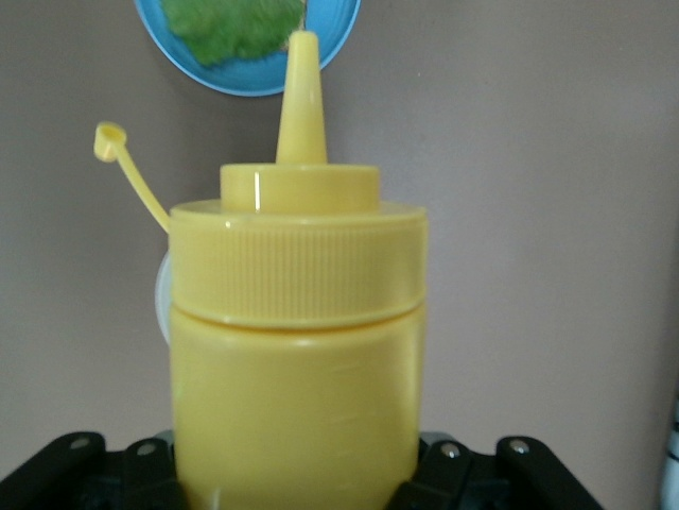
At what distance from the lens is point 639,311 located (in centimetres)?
43.9

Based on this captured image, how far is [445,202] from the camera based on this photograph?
16.25 inches

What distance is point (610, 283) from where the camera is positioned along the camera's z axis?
0.43 metres

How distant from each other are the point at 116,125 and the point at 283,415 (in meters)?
0.41

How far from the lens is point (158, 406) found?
1.502 ft

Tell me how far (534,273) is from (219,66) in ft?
1.22

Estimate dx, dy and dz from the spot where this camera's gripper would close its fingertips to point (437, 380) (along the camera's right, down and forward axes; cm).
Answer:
(11.7, 7.7, 28.9)

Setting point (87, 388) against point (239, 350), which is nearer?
point (239, 350)

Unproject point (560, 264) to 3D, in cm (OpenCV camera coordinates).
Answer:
(22.9, 0.8, 42.7)

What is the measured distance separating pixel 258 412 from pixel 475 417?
0.45 metres

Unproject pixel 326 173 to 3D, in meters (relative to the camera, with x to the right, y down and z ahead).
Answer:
(-0.003, -0.015, 0.076)

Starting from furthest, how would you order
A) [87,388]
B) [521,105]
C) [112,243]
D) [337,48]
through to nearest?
[87,388], [112,243], [521,105], [337,48]

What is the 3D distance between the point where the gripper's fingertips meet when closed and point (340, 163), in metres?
0.28

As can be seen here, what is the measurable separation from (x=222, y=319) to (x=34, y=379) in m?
0.51

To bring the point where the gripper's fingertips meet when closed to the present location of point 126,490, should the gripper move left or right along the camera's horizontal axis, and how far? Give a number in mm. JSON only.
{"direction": "left", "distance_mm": 37}

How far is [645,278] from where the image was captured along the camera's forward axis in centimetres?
43.2

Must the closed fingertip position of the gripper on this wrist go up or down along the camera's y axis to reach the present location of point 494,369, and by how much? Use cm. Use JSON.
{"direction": "down", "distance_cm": 6.4}

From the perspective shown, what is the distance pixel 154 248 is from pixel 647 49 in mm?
518

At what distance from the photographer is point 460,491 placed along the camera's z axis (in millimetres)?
97

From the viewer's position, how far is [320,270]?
0.232ft

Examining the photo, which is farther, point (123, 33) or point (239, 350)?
point (123, 33)

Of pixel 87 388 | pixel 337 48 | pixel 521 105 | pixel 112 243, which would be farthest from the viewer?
pixel 87 388

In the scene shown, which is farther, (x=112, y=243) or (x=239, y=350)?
(x=112, y=243)

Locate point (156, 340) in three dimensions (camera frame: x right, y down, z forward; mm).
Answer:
(-201, 90, 442)

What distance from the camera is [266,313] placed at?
0.07 meters

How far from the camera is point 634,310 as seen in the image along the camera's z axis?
0.44 m

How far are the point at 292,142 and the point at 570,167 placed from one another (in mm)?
276
